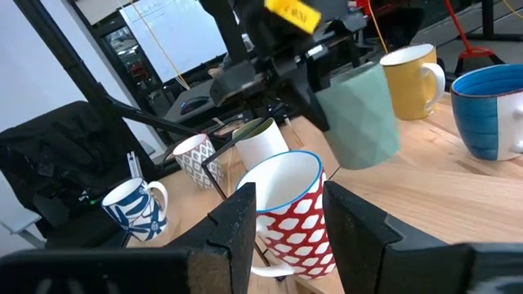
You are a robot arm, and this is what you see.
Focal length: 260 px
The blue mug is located three hundred twenty-one millimetres from the end effector's fingertips.
